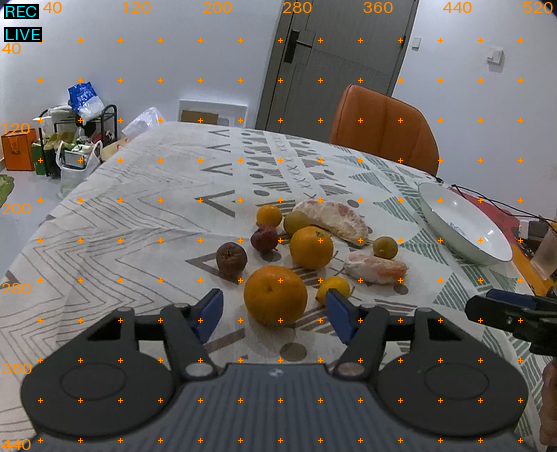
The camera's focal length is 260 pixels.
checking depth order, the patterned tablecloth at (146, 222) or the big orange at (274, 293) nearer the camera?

the big orange

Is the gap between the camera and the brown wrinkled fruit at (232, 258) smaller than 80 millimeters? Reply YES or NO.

NO

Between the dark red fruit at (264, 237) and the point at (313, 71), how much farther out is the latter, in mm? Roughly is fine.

roughly 1210 millimeters

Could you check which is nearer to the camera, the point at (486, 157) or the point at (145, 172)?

the point at (145, 172)

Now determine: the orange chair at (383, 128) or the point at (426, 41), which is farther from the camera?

the point at (426, 41)

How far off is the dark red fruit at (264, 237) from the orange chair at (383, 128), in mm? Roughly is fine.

roughly 795 millimeters

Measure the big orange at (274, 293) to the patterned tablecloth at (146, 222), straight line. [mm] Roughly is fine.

roughly 147 millimeters

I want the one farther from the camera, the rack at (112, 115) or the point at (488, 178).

the rack at (112, 115)

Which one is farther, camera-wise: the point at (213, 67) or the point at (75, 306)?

the point at (213, 67)

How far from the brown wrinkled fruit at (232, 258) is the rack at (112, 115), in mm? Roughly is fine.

roughly 1784 millimeters

